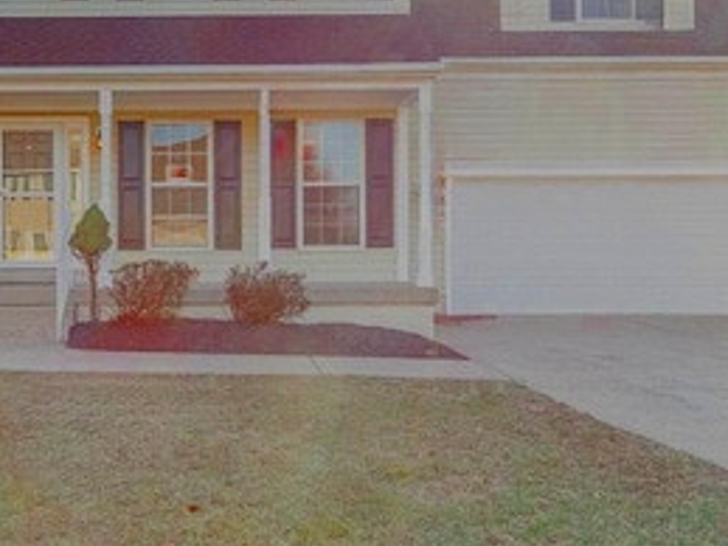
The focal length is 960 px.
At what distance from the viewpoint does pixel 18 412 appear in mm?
7091

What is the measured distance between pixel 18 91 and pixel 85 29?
1421mm

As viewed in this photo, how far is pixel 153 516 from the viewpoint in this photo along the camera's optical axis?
16.1 ft

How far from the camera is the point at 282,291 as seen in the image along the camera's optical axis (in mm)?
10919

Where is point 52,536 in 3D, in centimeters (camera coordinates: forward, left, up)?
(461, 147, -122)

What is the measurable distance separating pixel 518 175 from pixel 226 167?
13.6ft

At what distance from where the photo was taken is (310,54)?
11.7 meters

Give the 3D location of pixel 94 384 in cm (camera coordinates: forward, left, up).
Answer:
(823, 230, -93)

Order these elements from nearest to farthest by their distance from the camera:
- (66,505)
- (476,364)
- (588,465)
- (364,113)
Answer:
(66,505), (588,465), (476,364), (364,113)

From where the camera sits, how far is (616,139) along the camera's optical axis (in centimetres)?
1380

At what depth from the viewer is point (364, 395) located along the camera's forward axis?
8029 mm

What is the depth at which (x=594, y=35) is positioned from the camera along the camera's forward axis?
1386cm

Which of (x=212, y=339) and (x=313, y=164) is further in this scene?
(x=313, y=164)

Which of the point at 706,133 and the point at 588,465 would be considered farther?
the point at 706,133

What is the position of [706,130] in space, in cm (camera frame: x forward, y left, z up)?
(1390, -487, 206)

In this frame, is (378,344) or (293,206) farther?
(293,206)

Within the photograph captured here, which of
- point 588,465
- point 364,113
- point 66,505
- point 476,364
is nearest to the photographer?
point 66,505

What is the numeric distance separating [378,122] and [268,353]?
4.53m

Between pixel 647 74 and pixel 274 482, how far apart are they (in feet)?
33.4

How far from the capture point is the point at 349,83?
11.8 meters

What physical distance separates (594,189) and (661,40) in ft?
7.71

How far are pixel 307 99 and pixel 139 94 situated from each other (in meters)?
2.26

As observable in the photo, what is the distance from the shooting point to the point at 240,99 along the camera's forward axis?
12637mm
